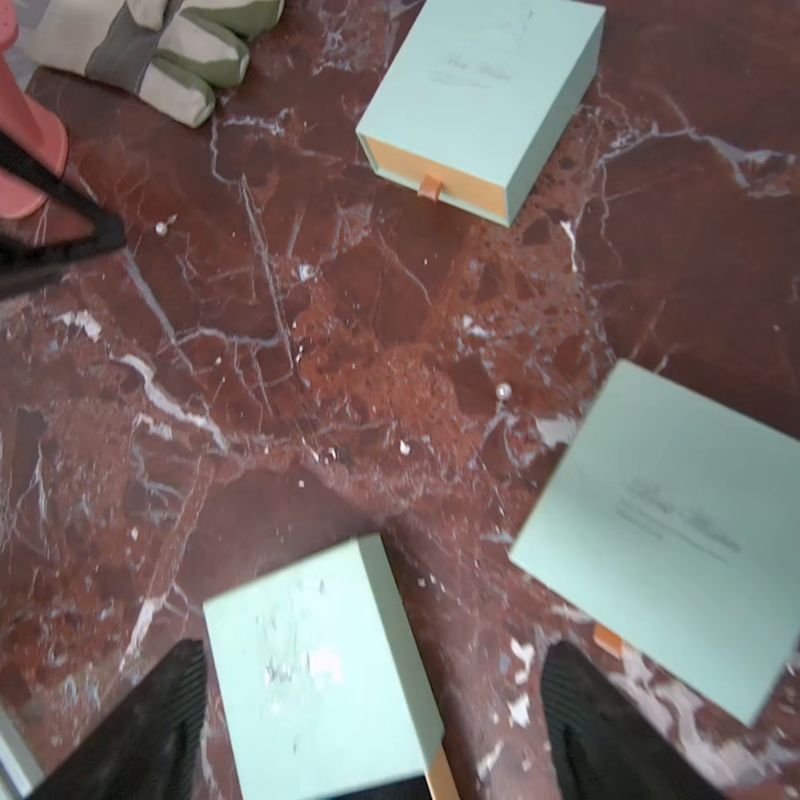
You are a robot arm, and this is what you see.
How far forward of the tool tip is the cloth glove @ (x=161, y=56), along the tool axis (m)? 0.362 m
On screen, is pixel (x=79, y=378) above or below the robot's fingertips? Above
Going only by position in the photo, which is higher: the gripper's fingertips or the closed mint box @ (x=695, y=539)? The closed mint box @ (x=695, y=539)
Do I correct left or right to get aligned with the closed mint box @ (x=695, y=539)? Right
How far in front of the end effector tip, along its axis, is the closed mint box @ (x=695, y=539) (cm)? 6.7 cm
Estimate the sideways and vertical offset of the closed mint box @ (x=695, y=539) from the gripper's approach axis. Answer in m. 0.120 m to the right / 0.030 m down
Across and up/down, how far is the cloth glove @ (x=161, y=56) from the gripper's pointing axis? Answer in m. 0.166 m to the left / 0.156 m up
